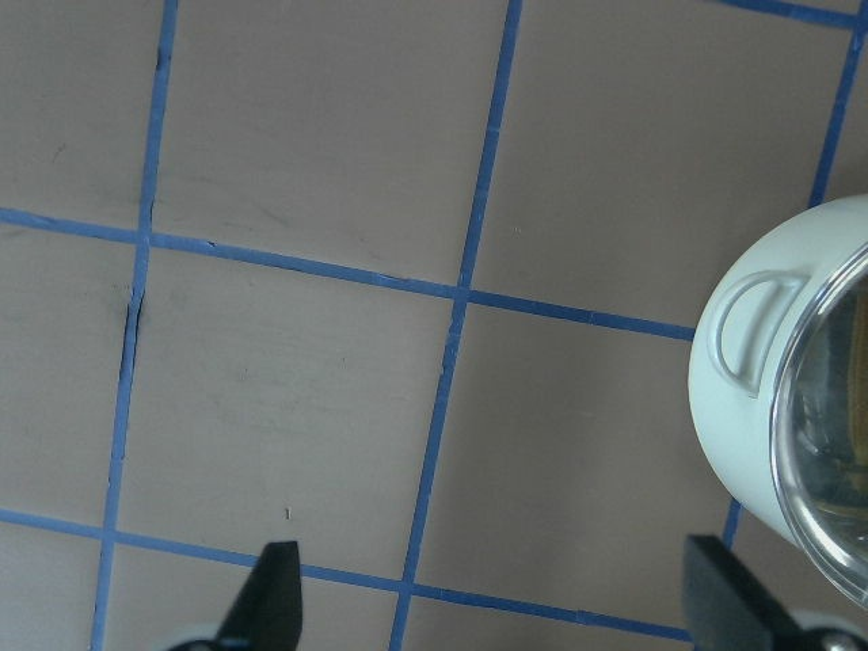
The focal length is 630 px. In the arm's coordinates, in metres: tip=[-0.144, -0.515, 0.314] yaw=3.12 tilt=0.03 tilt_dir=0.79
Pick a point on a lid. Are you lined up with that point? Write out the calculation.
Lid: pixel (821, 396)
Spot straight below the gripper: (462, 351)
Offset right in the image ≈ 0.249 m
Offset up in the image ≈ -0.027 m
Image right, in the arm's axes = (cos(yaw), sin(yaw)) = (cos(3.12), sin(3.12)) = (-1.000, 0.022)
Image up, in the arm's axes = (-sin(yaw), cos(yaw)) = (-0.022, -1.000)
Move = offset right · image right + offset up · image up = 0.249 · (-1.000, 0.022) + (-0.027) · (-0.022, -1.000) = (-0.248, 0.032) m
Goal = tip + move = (-0.144, -0.515) + (-0.248, 0.032) = (-0.392, -0.483) m
Distance to move = √((-0.248)² + 0.032²) = 0.250 m
Lined up (within 0.02 m)? 0.250 ≥ 0.02, so no
